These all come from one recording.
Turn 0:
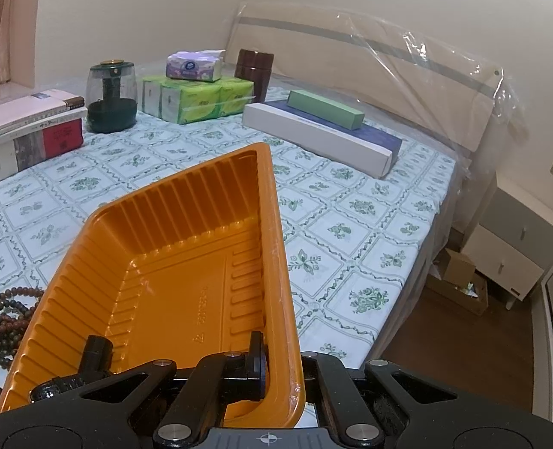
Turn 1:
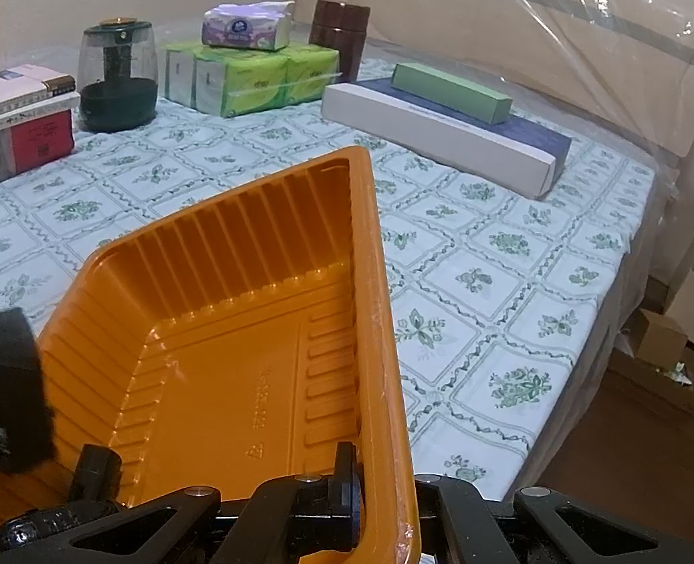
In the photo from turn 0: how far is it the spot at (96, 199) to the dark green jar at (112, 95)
It comes to 33.9 cm.
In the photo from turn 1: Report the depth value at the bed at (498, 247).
50.0 cm or so.
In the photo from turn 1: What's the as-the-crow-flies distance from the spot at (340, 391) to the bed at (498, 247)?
Approximately 33.8 cm.
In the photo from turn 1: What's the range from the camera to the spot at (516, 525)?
That's 7.9 cm.
